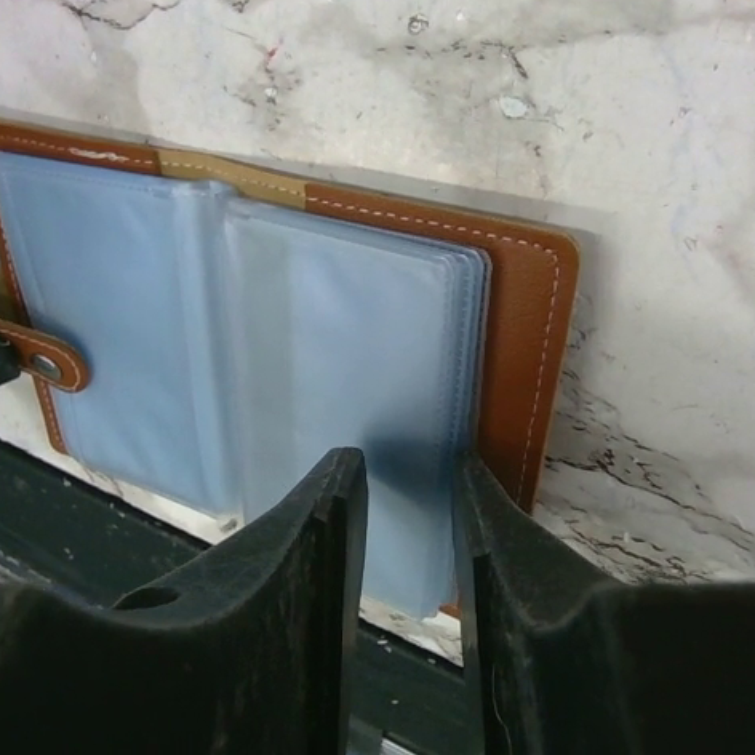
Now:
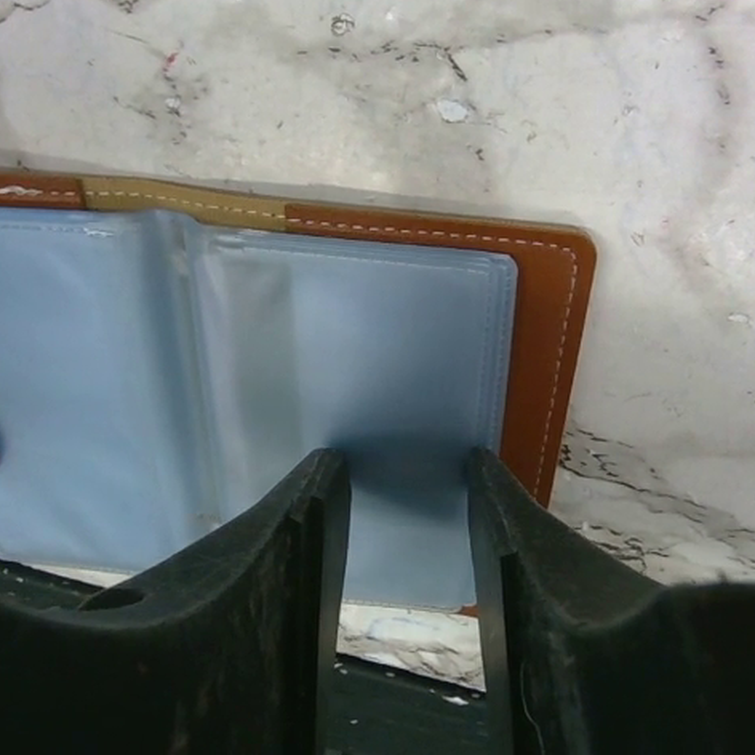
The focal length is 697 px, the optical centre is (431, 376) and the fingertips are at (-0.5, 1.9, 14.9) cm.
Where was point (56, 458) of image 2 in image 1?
[127, 385]
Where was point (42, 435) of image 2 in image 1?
[119, 362]
